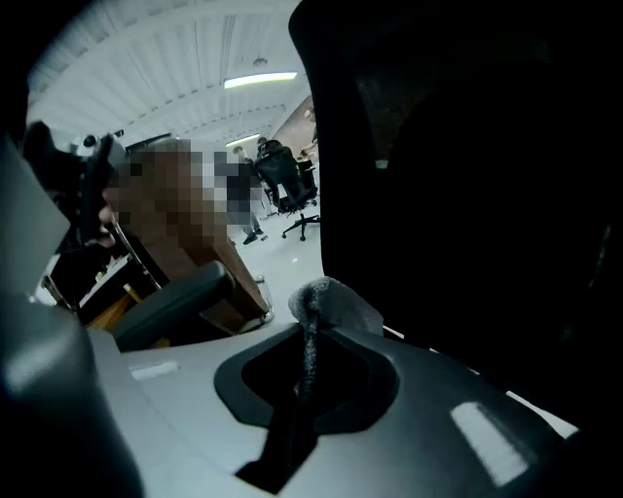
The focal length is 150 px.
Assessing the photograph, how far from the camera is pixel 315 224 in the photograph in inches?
86.77

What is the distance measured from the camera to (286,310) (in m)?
0.918

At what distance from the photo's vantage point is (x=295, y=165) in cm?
150.3

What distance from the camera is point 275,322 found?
813 mm

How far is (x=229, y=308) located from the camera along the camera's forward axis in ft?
2.110

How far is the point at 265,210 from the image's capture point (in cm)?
346.7

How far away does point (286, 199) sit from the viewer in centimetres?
164.7

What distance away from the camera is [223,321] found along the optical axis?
641 mm
